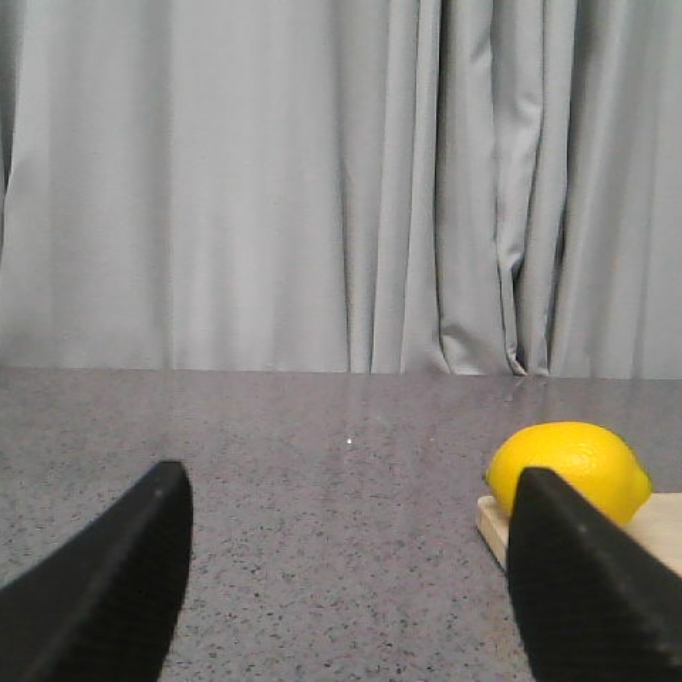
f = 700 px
If the yellow lemon must leave the photo by the nearest side, which way does it travel, right or left?
a) right
b) left
a) right
Would a small move of the gripper to the camera's right take it farther from the yellow lemon?
a) no
b) yes
a) no
